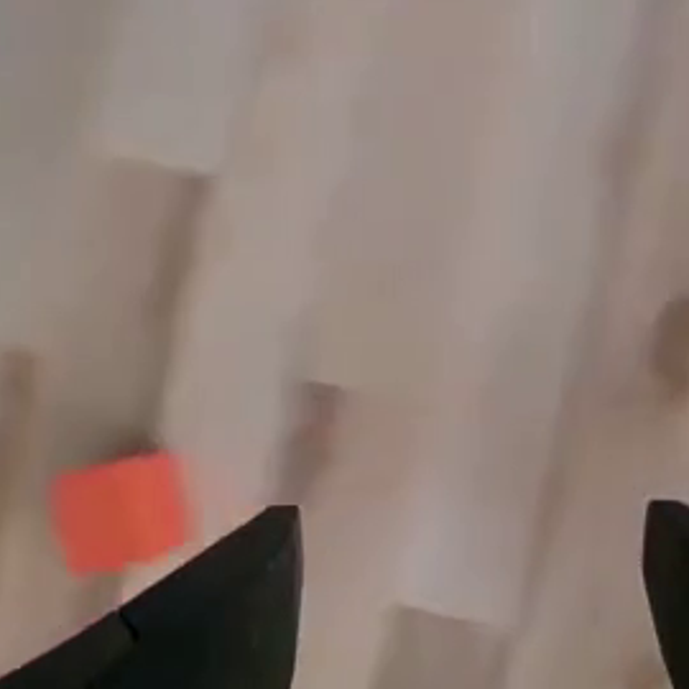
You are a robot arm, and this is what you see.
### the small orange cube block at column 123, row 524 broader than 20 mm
Yes.

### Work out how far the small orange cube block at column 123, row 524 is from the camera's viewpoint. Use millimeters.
240 mm.

